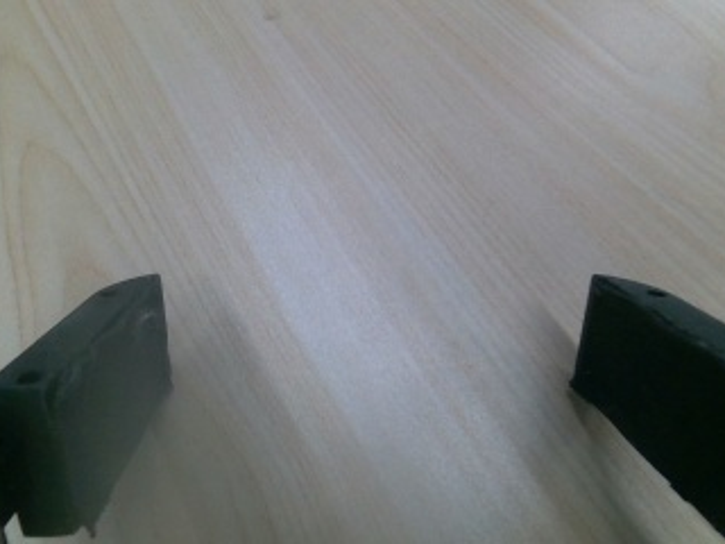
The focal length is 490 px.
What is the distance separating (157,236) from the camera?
0.373 ft

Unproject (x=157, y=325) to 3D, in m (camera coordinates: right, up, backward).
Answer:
(-0.036, -0.009, -0.085)

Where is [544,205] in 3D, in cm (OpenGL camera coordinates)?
(4.4, 1.6, -12.4)

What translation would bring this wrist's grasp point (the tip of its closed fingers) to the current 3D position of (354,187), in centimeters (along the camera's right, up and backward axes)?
(-0.3, 2.8, -1.1)

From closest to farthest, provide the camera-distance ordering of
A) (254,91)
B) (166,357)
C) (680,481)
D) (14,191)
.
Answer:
(680,481)
(166,357)
(14,191)
(254,91)

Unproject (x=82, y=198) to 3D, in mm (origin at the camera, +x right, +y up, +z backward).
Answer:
(-70, 18, -118)

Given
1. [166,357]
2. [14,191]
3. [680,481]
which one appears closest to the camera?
[680,481]

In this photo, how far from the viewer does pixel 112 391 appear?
6.9 centimetres

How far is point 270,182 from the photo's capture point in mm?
123

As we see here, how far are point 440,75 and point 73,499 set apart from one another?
0.134 metres

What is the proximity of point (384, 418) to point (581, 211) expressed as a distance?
0.230ft

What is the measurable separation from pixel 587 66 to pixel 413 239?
0.269ft

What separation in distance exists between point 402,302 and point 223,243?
4.4 centimetres

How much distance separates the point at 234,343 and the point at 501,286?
6.0 centimetres

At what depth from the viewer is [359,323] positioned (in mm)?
106

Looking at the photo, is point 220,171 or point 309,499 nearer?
point 309,499

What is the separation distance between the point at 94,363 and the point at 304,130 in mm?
87

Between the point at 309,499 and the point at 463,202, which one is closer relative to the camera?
the point at 309,499

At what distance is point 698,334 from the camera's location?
0.069 meters

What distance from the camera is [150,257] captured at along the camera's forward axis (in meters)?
0.111

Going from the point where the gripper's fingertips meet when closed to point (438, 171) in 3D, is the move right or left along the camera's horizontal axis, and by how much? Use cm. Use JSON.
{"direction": "right", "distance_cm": 1.8}

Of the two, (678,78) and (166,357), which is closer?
(166,357)

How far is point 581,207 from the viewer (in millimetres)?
124

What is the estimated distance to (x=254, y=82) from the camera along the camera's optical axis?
14.0 cm

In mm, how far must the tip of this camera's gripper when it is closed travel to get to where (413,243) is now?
17

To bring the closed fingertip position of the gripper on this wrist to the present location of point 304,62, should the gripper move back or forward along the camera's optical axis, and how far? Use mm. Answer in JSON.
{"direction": "forward", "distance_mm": 32}

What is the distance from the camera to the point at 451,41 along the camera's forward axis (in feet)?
0.498
